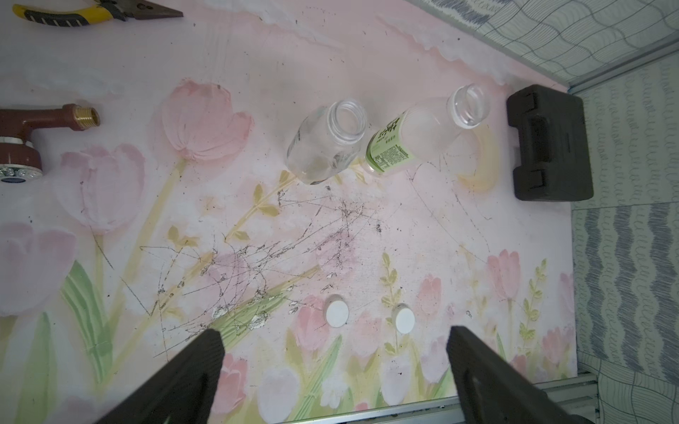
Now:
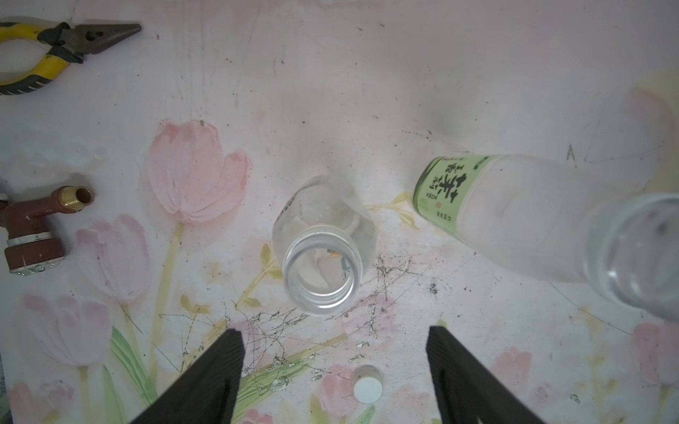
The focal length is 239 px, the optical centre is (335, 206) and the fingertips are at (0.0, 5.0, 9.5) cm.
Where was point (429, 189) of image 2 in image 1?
[376, 142]
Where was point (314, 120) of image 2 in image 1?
[301, 102]
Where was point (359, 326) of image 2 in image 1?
[329, 258]
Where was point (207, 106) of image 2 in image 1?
[225, 77]
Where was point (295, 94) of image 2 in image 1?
[290, 84]
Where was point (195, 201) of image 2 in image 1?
[202, 142]
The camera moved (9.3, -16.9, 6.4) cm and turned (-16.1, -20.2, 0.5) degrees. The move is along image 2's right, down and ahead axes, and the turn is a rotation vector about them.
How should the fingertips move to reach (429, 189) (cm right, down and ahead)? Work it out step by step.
Match in image 1: (376, 142)
Lens distortion: small
With the camera's turn undone = (376, 142) rotated by (16.1, 20.2, -0.5) degrees = (486, 43)
Parallax in y = 43 - 189 = -146 px
Pixels from centre = 43 - 206 = -163 px
Depth = (focal length × move down - pixels from centre × move ahead) / parallax = (239 × (-16.9) - (-163) × 6.4) / (-146) = (-4039.1 - (-1043.2)) / (-146) = -2995.9 / (-146) = 20.5 cm
Right of the camera ≈ 8.1 cm
Down from the camera ≈ -1.3 cm
Offset = (right, down, depth) - fingertips = (8.1, -1.3, 20.5) - (0.0, 5.0, 9.5) = (8.1, -6.3, 11.0) cm
Between the fingers? no
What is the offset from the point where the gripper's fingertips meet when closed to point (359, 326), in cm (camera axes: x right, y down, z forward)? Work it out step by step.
Match in image 1: (329, 258)
Lens distortion: small
With the camera's turn undone = (329, 258) rotated by (16.1, 20.2, -0.5) degrees = (416, 190)
Parallax in y = 190 - 326 = -136 px
Pixels from centre = 190 - 206 = -16 px
Depth = (focal length × move down - pixels from centre × move ahead) / parallax = (239 × (-16.9) - (-16) × 6.4) / (-136) = (-4039.1 - (-102.4)) / (-136) = -3936.7 / (-136) = 28.9 cm
Right of the camera ≈ 3.0 cm
Down from the camera ≈ 13.8 cm
Offset = (right, down, depth) - fingertips = (3.0, 13.8, 28.9) - (0.0, 5.0, 9.5) = (3.0, 8.8, 19.4) cm
Between the fingers? no
